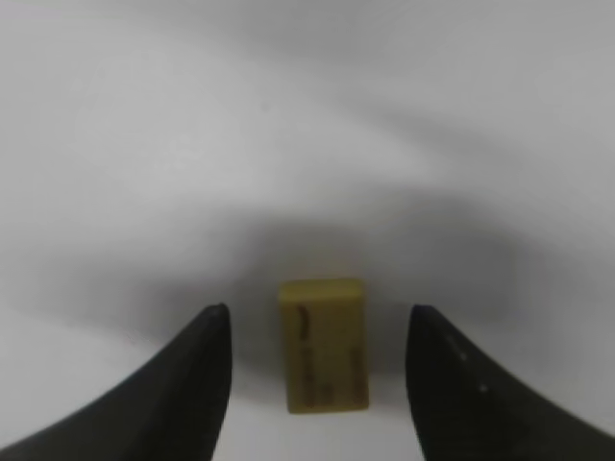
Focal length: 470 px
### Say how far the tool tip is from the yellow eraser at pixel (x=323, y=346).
0.4 cm.

